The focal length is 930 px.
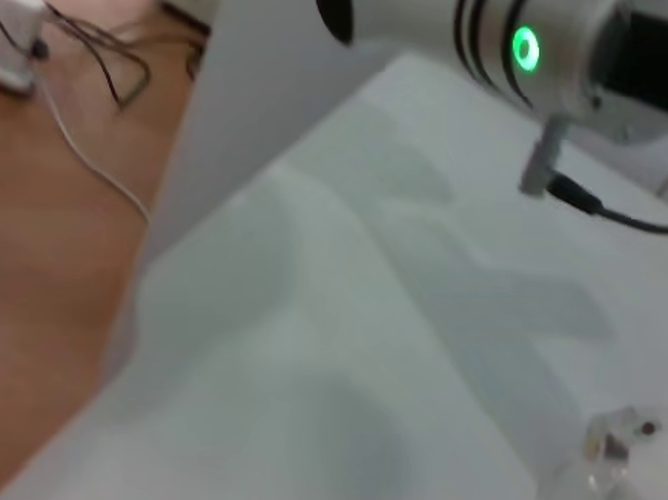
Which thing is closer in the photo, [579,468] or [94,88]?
[579,468]

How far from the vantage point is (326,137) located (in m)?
0.56

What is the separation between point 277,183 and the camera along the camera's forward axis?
505mm

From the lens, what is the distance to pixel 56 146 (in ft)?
5.35

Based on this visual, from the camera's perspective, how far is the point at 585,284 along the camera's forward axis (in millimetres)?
566

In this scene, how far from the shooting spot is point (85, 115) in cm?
173.8

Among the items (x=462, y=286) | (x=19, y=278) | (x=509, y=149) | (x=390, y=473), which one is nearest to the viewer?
(x=390, y=473)

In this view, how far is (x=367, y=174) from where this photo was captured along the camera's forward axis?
553 mm

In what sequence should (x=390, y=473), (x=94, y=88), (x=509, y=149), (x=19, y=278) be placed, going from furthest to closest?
(x=94, y=88), (x=19, y=278), (x=509, y=149), (x=390, y=473)

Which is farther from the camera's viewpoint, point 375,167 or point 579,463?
point 375,167

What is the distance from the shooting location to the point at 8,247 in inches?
55.31

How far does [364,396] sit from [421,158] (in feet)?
0.75

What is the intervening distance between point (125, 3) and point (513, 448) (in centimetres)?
186.5

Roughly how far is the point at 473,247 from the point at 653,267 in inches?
5.91

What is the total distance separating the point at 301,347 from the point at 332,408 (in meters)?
0.04

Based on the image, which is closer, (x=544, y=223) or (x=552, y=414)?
(x=552, y=414)

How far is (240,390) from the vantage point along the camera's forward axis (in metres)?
0.38

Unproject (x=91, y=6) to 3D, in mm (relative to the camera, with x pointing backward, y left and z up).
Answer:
(-2026, 515, 516)

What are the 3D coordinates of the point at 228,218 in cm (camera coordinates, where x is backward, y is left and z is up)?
(-46.3, 5.3, 1.6)

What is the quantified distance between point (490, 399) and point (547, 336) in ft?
0.26

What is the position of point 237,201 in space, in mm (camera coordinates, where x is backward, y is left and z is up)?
(-478, 50, 25)

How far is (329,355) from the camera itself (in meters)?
0.42

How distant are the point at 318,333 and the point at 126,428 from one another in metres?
0.11
